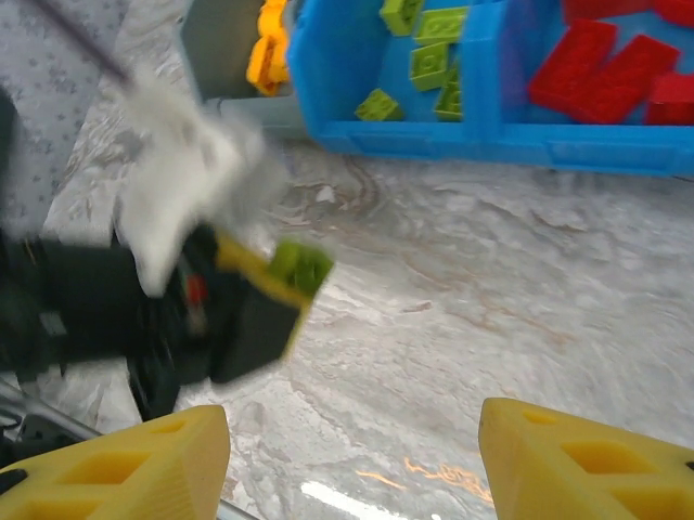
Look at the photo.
width of the green lego at [427, 62] less than 16 mm? -> no
Relative to the green lego at [427, 62], which way is the red block at [587, 43] in the photo: right or left? -> right
To end up at the red block at [587, 43], should the green brick at [398, 18] be nudged left or right? -> right
